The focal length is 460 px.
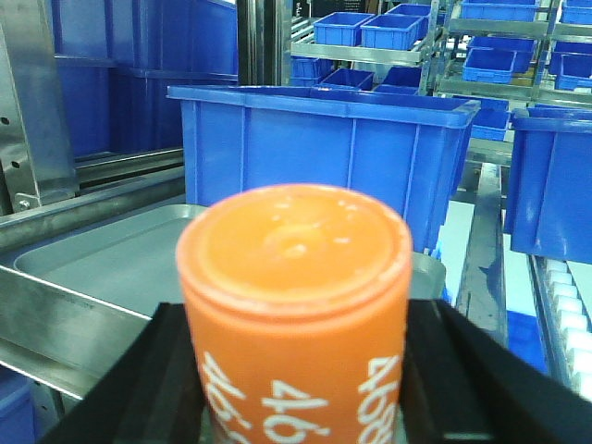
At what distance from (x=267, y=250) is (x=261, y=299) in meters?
0.013

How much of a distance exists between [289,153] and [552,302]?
0.327m

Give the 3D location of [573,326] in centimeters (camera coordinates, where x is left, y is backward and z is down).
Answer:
(-25.5, -42.3, 11.0)

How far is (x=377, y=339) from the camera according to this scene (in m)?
0.080

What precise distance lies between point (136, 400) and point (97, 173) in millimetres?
671

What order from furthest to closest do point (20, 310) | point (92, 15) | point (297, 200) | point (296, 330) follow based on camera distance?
point (92, 15)
point (20, 310)
point (297, 200)
point (296, 330)

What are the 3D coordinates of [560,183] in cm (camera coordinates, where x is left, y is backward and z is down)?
(-31.6, -55.1, -2.7)

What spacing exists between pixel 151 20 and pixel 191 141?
0.406 m

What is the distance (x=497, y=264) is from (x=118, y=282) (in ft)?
1.282

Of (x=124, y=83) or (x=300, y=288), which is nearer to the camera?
(x=300, y=288)

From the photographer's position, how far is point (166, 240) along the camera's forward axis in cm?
53.0

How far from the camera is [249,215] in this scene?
97 millimetres

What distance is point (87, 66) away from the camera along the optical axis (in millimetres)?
818

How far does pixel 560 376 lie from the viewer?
38.6 cm

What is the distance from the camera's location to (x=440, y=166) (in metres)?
0.491

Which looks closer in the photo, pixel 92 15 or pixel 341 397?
pixel 341 397

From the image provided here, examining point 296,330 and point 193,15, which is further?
point 193,15

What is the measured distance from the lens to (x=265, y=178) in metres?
0.561

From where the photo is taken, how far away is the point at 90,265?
455 mm

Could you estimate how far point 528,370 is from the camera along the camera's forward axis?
80mm

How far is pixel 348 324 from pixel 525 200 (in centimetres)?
57.7

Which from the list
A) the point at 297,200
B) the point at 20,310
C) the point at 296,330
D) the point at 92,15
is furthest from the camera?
the point at 92,15

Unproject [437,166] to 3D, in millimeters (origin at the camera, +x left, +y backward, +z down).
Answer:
(-151, -491, -42)
